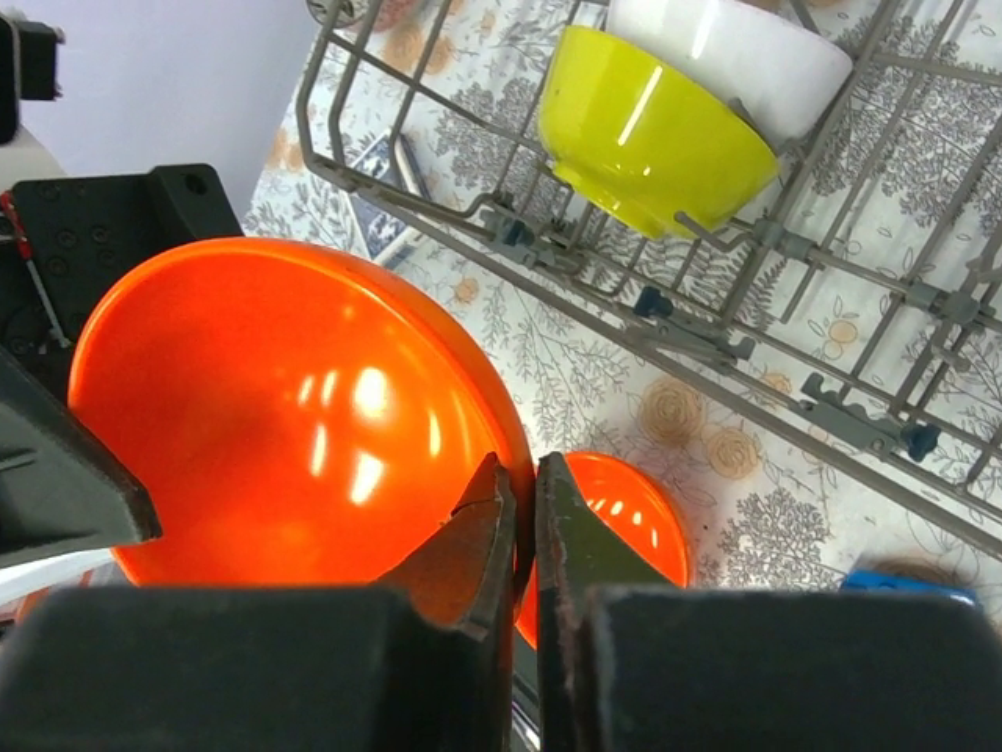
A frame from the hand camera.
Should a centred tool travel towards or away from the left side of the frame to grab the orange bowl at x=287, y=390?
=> towards
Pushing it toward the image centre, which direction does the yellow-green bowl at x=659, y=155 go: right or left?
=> left
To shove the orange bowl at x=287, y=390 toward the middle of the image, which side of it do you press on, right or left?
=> left
